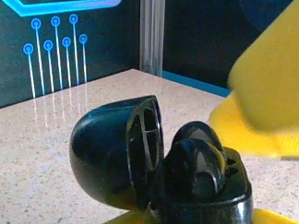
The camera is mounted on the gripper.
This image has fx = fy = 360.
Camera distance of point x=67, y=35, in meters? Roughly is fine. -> I'd say 0.66 m.
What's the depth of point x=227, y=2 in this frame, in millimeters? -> Point x=227, y=2 sits about 671 mm away.
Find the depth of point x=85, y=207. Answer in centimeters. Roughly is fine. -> The camera is 39 cm from point x=85, y=207.
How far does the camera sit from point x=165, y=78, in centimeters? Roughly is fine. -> Roughly 81 cm from the viewpoint.
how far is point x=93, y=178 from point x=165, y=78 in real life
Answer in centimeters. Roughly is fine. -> That's roughly 75 cm.
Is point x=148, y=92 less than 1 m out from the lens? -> Yep
